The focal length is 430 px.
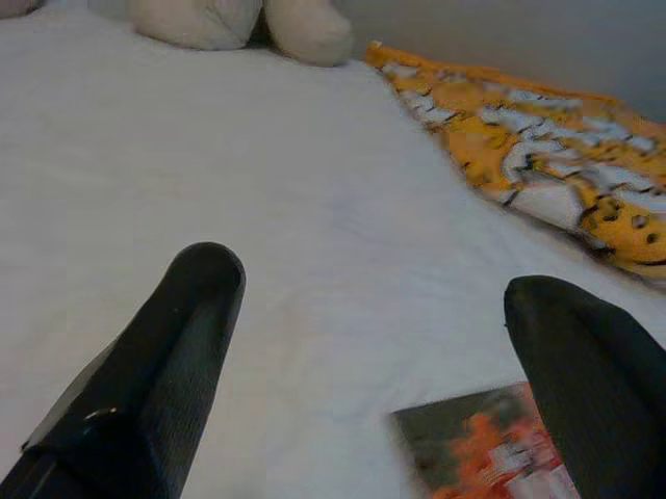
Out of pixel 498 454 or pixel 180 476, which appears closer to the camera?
pixel 180 476

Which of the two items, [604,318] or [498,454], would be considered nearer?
[604,318]

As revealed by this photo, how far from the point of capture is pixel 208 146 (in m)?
0.539

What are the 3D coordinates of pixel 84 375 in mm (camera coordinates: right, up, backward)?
(-37, -18, -62)

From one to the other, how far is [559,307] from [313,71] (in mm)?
931

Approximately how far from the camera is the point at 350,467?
0.236 meters

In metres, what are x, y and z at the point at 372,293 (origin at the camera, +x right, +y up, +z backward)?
(0.031, -0.037, -0.364)

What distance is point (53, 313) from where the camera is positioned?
285 millimetres

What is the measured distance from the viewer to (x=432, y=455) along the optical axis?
0.249 meters

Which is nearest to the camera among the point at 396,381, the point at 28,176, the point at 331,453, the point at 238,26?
the point at 331,453

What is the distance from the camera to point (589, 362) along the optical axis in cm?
7.1

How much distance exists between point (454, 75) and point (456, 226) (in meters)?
0.757

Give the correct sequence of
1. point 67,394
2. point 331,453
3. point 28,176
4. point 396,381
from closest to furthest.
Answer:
point 67,394 < point 331,453 < point 396,381 < point 28,176

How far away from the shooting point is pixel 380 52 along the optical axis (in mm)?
1085

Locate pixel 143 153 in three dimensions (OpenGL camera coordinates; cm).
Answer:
(-22.4, 11.3, -49.2)

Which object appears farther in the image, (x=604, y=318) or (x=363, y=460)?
(x=363, y=460)

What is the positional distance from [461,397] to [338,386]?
0.274 feet

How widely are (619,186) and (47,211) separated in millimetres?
755

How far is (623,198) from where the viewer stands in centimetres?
62.0

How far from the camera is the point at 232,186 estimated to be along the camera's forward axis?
47.0 centimetres

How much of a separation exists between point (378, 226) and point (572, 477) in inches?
15.19

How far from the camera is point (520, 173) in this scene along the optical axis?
1.974 ft
